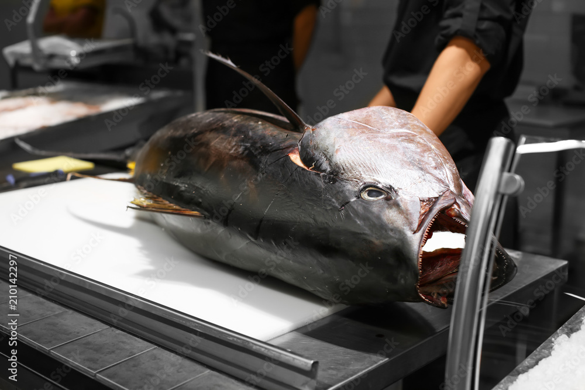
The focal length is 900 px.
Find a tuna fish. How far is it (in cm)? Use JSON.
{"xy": [314, 198], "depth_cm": 202.3}
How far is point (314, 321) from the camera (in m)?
2.08
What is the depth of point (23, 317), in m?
2.14
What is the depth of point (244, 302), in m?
2.16
